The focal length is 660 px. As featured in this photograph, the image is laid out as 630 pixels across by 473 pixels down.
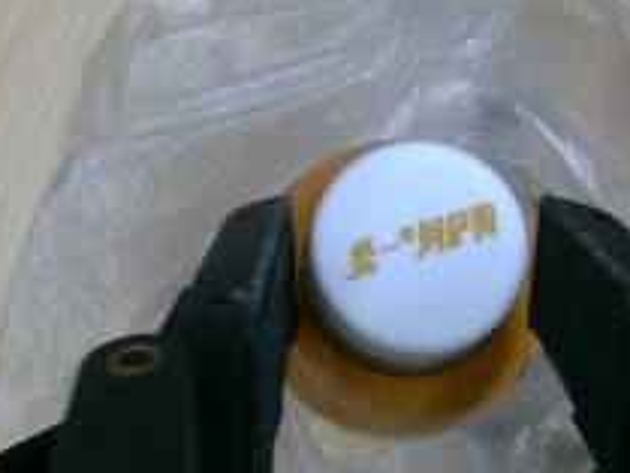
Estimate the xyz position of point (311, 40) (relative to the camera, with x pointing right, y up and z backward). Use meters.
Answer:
(-0.001, 0.065, -0.216)

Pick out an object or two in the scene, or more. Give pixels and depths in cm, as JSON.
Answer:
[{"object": "white cap", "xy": [414, 254], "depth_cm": 8.2}]

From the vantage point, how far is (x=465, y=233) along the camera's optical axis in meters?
0.082

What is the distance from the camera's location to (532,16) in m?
0.248

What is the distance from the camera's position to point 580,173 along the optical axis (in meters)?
0.216

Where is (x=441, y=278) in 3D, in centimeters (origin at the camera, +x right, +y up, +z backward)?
(1.6, -0.5, -8.2)

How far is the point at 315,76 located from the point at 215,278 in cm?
14.4

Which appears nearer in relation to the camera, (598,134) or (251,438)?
(251,438)

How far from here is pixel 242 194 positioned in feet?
0.674

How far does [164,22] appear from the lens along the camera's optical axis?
218 mm

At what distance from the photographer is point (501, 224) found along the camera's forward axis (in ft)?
0.269

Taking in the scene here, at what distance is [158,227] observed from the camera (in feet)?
0.660

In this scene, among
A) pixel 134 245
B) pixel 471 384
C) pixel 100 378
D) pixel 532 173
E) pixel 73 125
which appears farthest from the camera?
pixel 73 125

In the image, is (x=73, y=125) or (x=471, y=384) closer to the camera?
(x=471, y=384)

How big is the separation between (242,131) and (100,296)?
6.5 centimetres

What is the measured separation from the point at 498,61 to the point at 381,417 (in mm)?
162

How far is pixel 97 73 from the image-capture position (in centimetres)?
22.1

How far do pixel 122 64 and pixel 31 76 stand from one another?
8.5 centimetres
